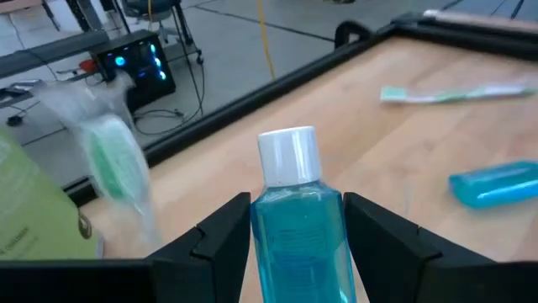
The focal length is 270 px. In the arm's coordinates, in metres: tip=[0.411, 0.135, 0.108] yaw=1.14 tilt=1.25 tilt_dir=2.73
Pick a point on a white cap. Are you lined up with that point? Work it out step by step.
White cap: at (288, 156)
Going straight down, the gripper lands at: (296, 201)
Gap right in the picture ≈ -0.003 m
Gap up in the picture ≈ 0.003 m
Picture right, in the arm's axes = (cos(yaw), sin(yaw)) = (cos(1.14), sin(1.14)) = (0.418, 0.909)
Picture up, in the arm's axes = (-sin(yaw), cos(yaw)) = (-0.909, 0.418)
Move = gap right × picture right + gap up × picture up = -0.003 × (0.418, 0.909) + 0.003 × (-0.909, 0.418) = (-0.004, -0.001) m
Target = tip + move = (0.411, 0.135) + (-0.004, -0.001) = (0.407, 0.134) m
Distance to move = √((-0.004)² + (-0.001)²) = 0.004 m
Lined up (within 0.02 m)? 0.004 < 0.02, so yes
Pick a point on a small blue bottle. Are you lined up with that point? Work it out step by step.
Small blue bottle: at (296, 223)
Going straight down, the gripper lands at: (296, 201)
Gap right in the picture ≈ -0.001 m
Gap up in the picture ≈ -0.016 m
Picture right, in the arm's axes = (cos(yaw), sin(yaw)) = (cos(1.14), sin(1.14)) = (0.418, 0.909)
Picture up, in the arm's axes = (-sin(yaw), cos(yaw)) = (-0.909, 0.418)
Move = gap right × picture right + gap up × picture up = -0.001 × (0.418, 0.909) + (-0.016) × (-0.909, 0.418) = (0.014, -0.008) m
Target = tip + move = (0.411, 0.135) + (0.014, -0.008) = (0.425, 0.127) m
Distance to move = √(0.014² + (-0.008)²) = 0.016 m
Lined up (within 0.02 m)? 0.016 < 0.02, so yes
